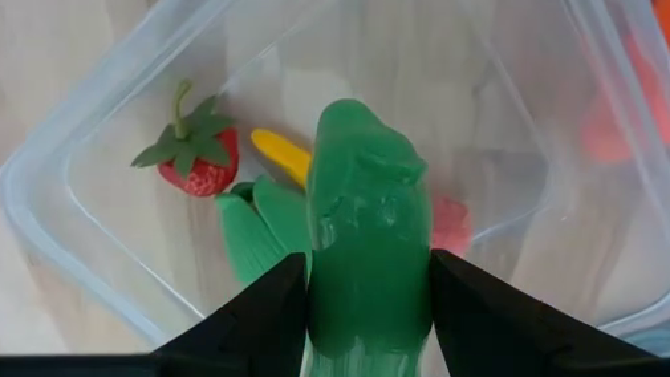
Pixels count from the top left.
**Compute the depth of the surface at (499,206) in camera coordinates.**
18.8 centimetres

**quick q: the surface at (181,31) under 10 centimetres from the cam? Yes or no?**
no

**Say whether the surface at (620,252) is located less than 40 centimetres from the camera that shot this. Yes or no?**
yes

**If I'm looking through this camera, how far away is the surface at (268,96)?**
17.2 centimetres

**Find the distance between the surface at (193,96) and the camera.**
17.6 centimetres

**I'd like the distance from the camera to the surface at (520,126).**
16.9 centimetres

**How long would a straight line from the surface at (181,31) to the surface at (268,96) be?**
4.0 centimetres

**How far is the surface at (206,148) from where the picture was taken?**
15.6 centimetres

